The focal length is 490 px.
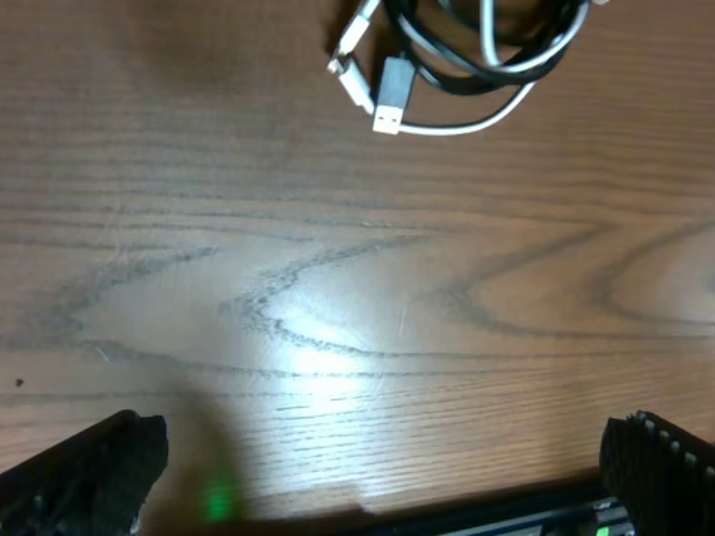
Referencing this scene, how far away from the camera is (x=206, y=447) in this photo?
275mm

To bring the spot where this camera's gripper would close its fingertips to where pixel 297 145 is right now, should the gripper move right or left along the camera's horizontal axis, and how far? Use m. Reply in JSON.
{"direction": "left", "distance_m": 0.032}

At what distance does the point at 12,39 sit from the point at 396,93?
145mm

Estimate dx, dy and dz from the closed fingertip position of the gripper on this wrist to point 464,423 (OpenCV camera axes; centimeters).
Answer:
(6.4, 6.7, 21.6)

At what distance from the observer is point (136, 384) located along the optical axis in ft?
0.822

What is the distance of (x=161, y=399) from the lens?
0.844ft

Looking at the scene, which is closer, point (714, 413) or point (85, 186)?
point (85, 186)

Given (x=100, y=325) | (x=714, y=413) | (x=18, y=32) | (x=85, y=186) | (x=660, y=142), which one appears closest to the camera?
(x=18, y=32)

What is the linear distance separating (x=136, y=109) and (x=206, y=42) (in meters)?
0.039

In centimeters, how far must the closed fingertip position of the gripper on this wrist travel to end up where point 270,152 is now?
15.7

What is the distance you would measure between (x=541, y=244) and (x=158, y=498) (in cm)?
26.1

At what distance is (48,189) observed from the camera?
0.207 m

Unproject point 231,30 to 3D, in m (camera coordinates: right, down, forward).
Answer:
(-0.050, -0.096, 0.197)

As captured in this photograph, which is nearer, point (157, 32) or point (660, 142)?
point (157, 32)

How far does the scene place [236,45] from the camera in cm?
19.9

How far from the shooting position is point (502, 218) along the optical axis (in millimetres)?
256

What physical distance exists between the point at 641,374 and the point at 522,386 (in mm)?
95

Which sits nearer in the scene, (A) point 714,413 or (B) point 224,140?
(B) point 224,140

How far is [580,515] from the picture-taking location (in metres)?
0.348

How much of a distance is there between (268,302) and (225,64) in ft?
0.366

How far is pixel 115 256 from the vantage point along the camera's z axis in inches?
8.80

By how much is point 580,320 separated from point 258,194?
0.210 metres

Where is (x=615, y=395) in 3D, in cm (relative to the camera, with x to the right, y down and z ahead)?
(18.3, 9.0, 33.0)

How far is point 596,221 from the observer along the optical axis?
0.882 ft

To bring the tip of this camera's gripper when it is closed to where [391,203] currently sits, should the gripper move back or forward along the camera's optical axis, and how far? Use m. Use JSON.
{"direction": "forward", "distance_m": 0.145}

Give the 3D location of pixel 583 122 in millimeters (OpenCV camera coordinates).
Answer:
(117, -75, 243)

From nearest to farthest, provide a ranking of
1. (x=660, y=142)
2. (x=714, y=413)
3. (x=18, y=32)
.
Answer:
(x=18, y=32)
(x=660, y=142)
(x=714, y=413)
